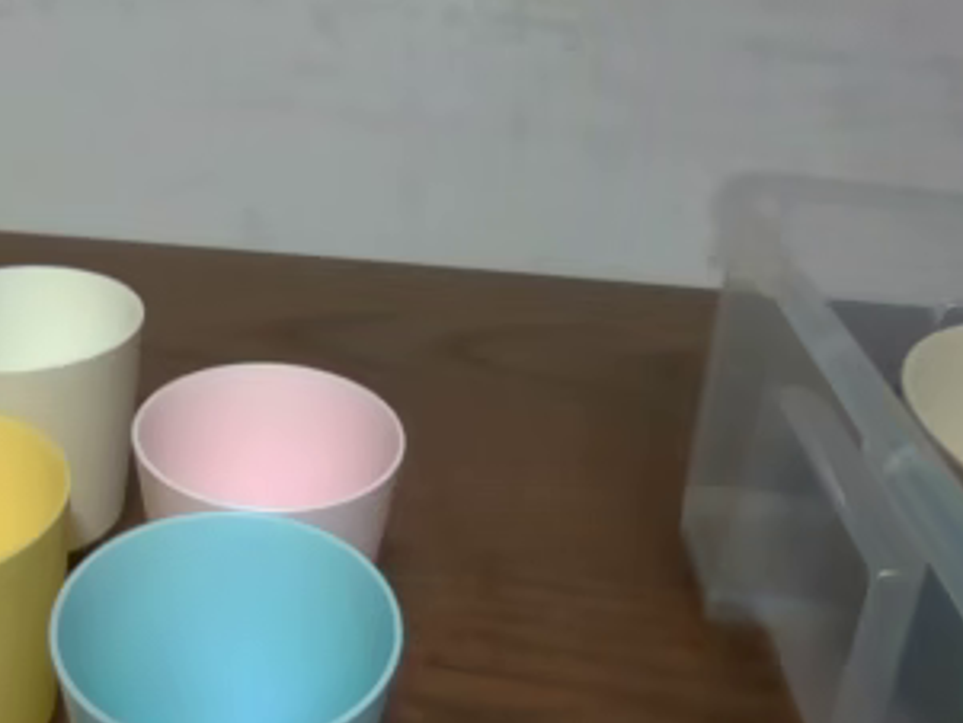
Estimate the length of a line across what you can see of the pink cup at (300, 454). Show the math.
Actual size: about 7.6 cm
Endpoints: (136, 425), (395, 471)
Size in the image = sqrt((395 - 136)^2 + (471 - 425)^2) = 263 px
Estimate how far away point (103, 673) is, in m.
0.25
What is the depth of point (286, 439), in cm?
33.4
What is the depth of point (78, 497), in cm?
35.2
